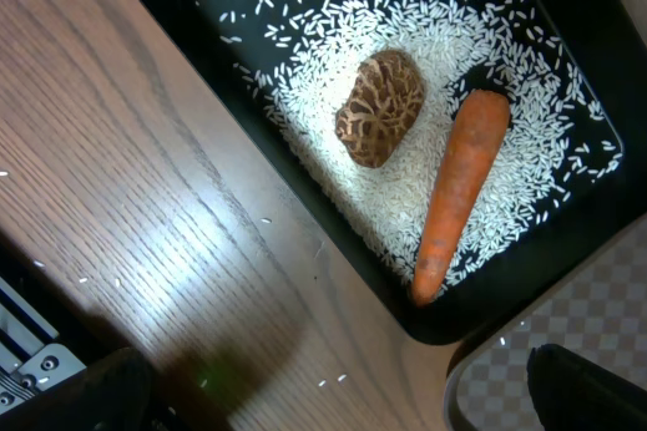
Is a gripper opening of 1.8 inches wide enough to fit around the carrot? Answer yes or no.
yes
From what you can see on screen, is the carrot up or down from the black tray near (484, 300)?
up
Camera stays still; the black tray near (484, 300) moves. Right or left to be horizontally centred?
left
